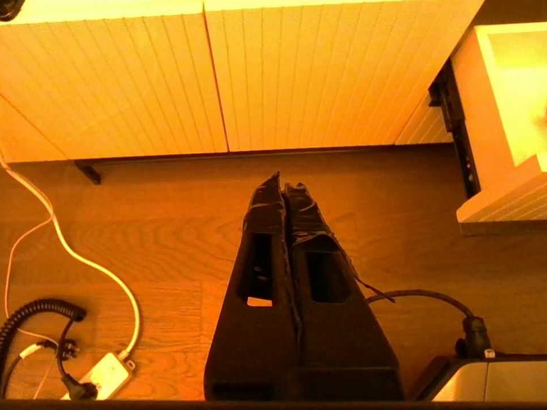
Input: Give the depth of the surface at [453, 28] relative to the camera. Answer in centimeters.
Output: around 47.4 cm
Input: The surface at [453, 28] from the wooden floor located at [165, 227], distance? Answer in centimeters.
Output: around 62.0 cm
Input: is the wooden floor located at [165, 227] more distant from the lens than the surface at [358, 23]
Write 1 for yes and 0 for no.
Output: 1
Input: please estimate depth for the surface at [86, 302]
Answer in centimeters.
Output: around 73.9 cm
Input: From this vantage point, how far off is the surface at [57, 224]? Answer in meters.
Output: around 0.756 m
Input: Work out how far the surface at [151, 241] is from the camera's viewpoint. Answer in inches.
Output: around 31.1 in
